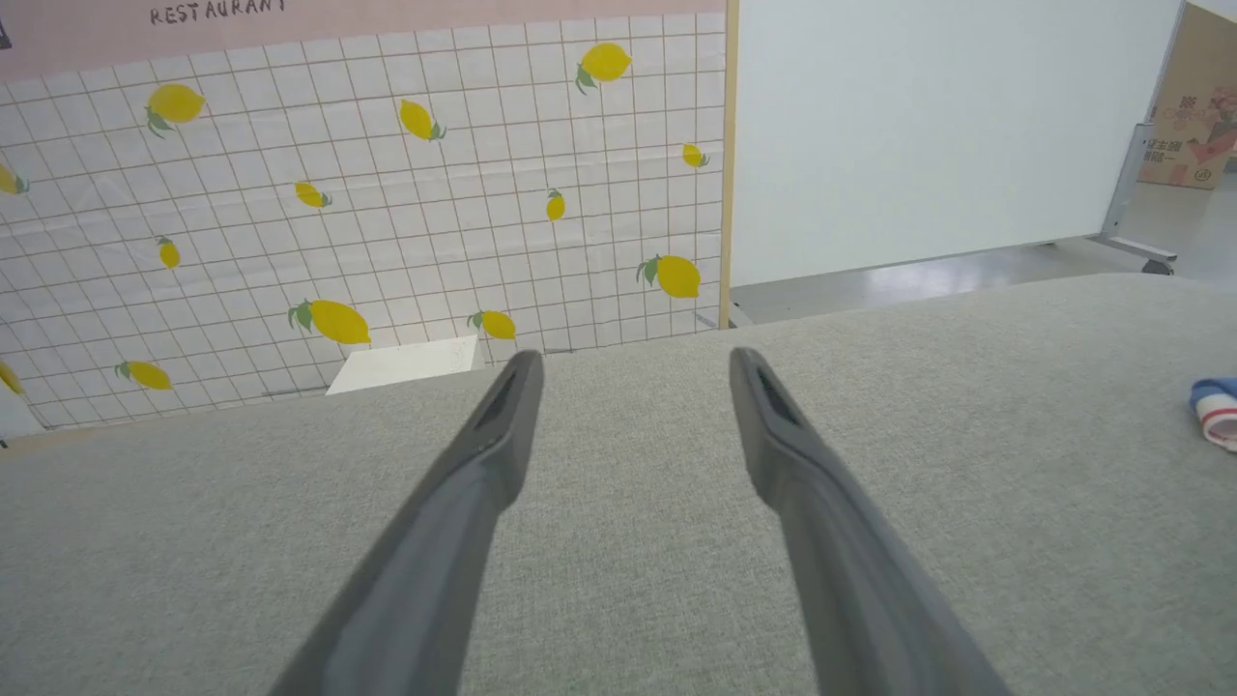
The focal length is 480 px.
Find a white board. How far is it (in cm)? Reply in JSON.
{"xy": [928, 127], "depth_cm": 103.8}
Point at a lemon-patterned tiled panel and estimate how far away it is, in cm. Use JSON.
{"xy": [387, 192], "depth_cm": 73.2}
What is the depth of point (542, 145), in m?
0.74
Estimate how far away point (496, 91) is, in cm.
69.4
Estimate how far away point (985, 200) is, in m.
1.16
